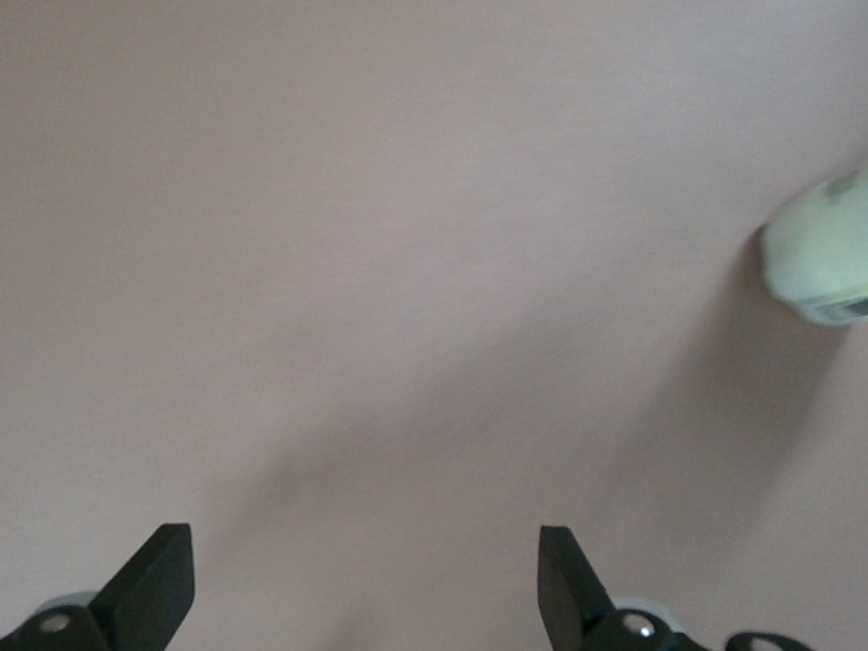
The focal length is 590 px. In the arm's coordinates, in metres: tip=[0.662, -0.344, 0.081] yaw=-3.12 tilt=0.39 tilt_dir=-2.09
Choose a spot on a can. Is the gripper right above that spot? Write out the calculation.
Can: at (827, 248)
Where the gripper would land: (337, 534)
Gap right in the picture: about 0.228 m
Gap up in the picture: about 0.124 m
Picture right, in the arm's axes = (cos(yaw), sin(yaw)) = (cos(-3.12), sin(-3.12)) = (-1.000, -0.022)
Picture up, in the arm's axes = (-sin(yaw), cos(yaw)) = (0.022, -1.000)
Move = gap right * picture right + gap up * picture up = 0.228 * (-1.000, -0.022) + 0.124 * (0.022, -1.000) = (-0.225, -0.129) m
Target = tip + move = (0.662, -0.344) + (-0.225, -0.129) = (0.437, -0.473) m
Length of the move = sqrt((-0.225)^2 + (-0.129)^2) = 0.259 m
Lined up (within 0.02 m)? 0.259 >= 0.02, so no
